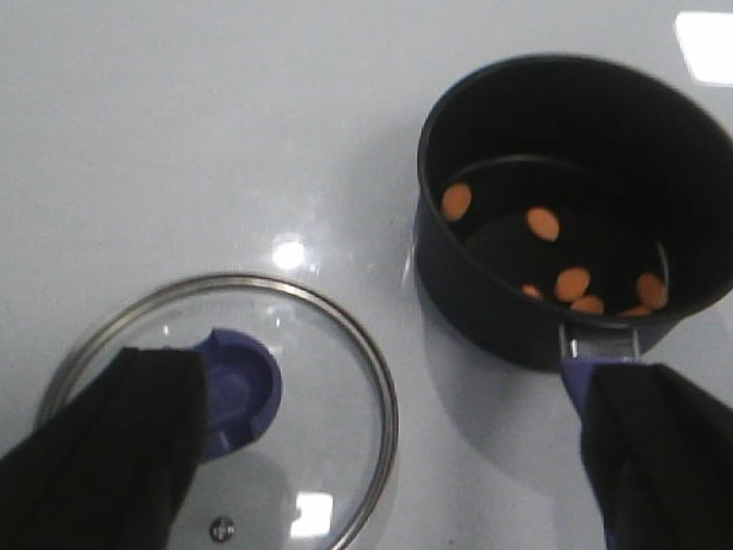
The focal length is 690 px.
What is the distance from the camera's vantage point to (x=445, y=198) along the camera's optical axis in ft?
1.372

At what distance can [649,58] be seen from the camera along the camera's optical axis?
502 mm

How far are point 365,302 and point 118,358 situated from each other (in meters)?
0.287

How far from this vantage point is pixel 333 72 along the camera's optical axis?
1.565 feet

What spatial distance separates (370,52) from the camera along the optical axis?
0.489m

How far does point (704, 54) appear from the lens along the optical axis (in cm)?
50.9

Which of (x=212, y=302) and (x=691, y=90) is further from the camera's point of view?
(x=691, y=90)

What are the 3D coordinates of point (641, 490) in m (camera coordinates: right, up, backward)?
(0.035, -0.027, -0.089)

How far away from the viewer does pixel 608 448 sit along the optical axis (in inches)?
3.95

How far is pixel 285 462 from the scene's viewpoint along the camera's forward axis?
34.7 centimetres

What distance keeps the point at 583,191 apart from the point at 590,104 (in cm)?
6.0

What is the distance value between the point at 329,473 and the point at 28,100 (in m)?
0.303

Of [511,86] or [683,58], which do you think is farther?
[683,58]

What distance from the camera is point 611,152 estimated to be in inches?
16.42

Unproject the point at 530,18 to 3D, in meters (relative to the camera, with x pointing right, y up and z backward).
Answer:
(0.124, 0.195, -0.515)

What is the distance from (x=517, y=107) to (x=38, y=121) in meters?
0.296
